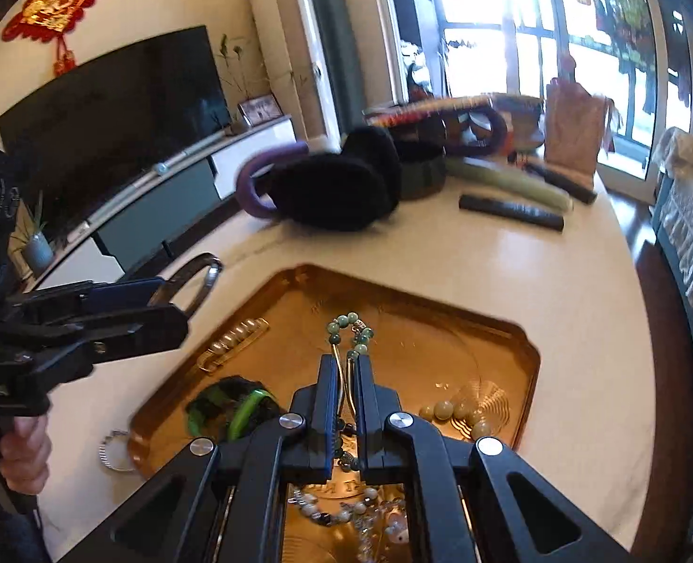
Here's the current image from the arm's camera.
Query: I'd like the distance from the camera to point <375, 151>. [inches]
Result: 11.7 in
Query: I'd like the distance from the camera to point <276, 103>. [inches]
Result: 54.8 in
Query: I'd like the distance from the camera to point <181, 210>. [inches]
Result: 42.9 in
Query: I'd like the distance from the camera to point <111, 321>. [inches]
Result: 3.3 in
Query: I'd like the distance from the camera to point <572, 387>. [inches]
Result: 6.2 in
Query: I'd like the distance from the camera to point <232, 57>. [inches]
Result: 44.9 in
